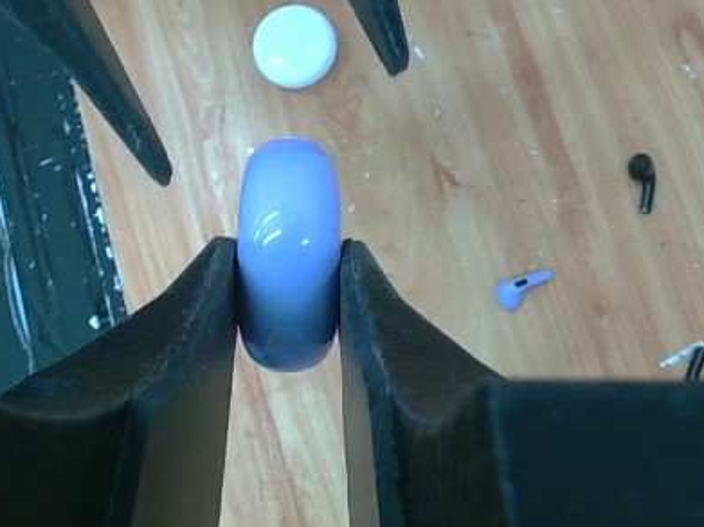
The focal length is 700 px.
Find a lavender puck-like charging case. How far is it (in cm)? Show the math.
Location: (290, 196)
Edges: (288, 137), (288, 371)
Size in pixels = 371 - 137 = 234 px
Real size ≈ 4.7 cm
Distance = focal length · real size / size in pixels = 700 · 4.7 / 234 = 14.1 cm
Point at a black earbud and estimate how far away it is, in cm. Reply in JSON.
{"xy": [638, 177], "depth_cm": 38.4}
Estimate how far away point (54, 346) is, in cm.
41.8
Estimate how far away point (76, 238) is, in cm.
42.8
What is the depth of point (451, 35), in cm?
41.4
